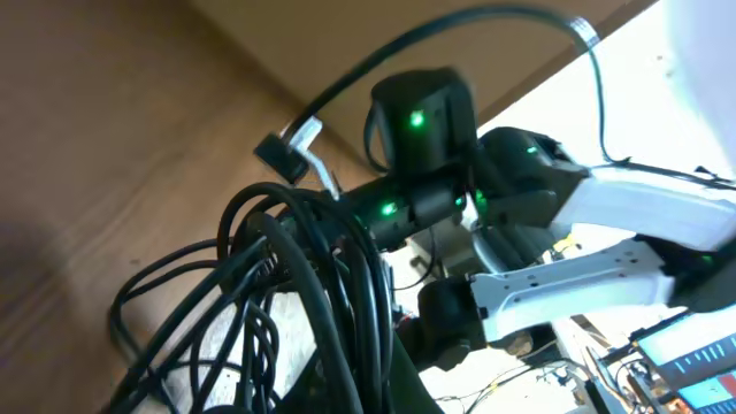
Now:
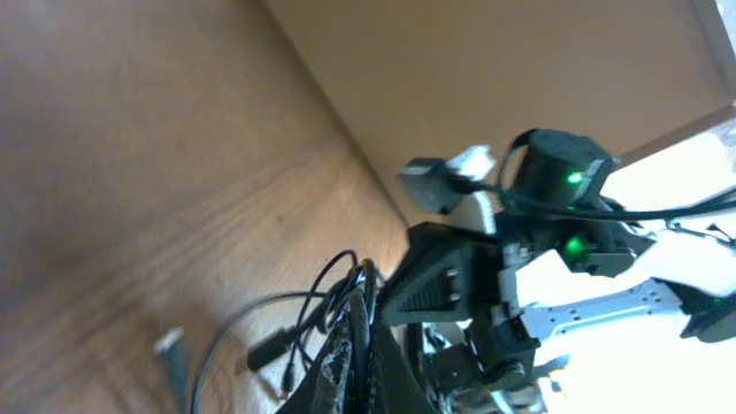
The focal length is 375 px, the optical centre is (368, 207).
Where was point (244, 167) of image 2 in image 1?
[56, 222]
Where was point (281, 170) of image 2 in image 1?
[134, 192]
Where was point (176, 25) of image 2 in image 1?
out of view
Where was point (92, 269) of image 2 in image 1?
out of view
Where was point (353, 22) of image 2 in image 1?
out of view
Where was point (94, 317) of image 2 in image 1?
out of view
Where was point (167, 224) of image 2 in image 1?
out of view
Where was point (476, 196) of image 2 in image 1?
moved
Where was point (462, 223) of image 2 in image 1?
moved
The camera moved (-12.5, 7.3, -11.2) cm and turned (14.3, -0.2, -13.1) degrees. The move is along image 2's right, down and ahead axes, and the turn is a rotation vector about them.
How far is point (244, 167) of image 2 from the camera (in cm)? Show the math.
In image 1: (56, 222)
Lens distortion: small
Without the rotation = (56, 222) rotated by (-14.3, 0.2, 13.1) degrees = (47, 244)
Shift in x = 47 − 244 = -197 px
Pixels from centre = 47 − 368 = -321 px
Depth = (focal length × move right − pixels from centre × move ahead) / shift = (375 × (-12.5) − (-321) × (-11.2)) / (-197) = (-4687.5 − 3595.2) / (-197) = -8282.7 / (-197) = 42.0 cm
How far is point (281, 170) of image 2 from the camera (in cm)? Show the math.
In image 1: (134, 192)
Lens distortion: small
Without the rotation = (134, 192) rotated by (-14.3, 0.2, 13.1) degrees = (134, 232)
Shift in x = 134 − 281 = -147 px
Pixels from centre = 134 − 368 = -234 px
Depth = (focal length × move right − pixels from centre × move ahead) / shift = (375 × (-12.5) − (-234) × (-11.2)) / (-147) = (-4687.5 − 2620.8) / (-147) = -7308.3 / (-147) = 49.7 cm
